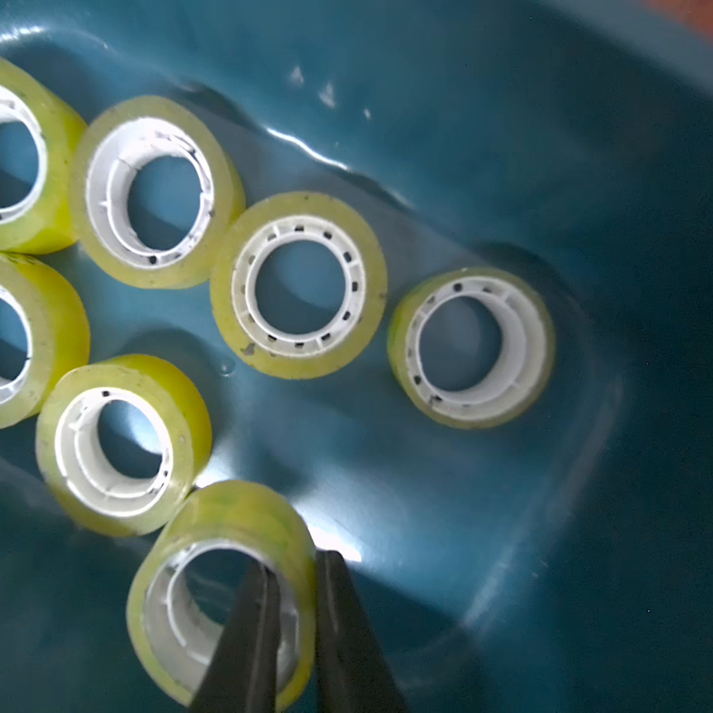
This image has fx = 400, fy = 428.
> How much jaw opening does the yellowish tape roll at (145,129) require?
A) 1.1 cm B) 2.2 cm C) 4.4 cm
C
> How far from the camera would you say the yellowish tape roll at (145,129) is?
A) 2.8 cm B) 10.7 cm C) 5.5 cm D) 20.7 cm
B
